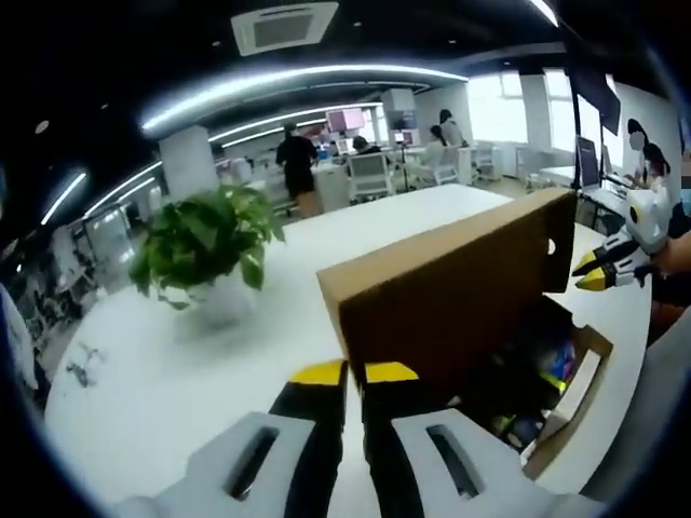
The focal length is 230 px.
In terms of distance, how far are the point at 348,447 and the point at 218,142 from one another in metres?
6.557

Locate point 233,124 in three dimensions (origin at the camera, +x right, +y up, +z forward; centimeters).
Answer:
(-315.1, 347.2, 462.6)

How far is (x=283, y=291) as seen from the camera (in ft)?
1.766

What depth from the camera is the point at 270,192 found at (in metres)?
2.869

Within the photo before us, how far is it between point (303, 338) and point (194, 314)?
0.358m

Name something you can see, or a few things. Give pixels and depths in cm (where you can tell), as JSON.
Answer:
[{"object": "table", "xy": [162, 367]}, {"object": "brown cardboard shoe box", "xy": [572, 378]}, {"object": "potted green plant", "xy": [205, 243], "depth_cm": 29.6}]

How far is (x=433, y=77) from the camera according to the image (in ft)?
13.686

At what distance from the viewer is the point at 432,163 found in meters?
2.826

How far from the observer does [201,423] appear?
231 millimetres

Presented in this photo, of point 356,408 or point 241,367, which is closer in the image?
point 356,408

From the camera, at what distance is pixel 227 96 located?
3204 mm

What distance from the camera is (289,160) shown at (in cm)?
246.7

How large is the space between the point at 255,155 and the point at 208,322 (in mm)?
5879

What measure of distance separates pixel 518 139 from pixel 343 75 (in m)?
4.085

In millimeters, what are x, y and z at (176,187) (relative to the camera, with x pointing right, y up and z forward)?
(-4024, 1588, 3831)

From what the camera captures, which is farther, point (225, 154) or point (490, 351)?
point (225, 154)

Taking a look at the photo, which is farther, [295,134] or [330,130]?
[330,130]

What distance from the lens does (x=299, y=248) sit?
2.462 ft
